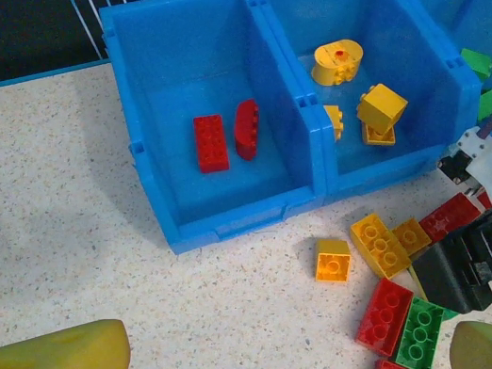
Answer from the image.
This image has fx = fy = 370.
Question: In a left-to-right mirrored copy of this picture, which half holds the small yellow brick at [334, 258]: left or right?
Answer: left

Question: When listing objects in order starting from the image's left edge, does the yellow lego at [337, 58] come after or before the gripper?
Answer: after

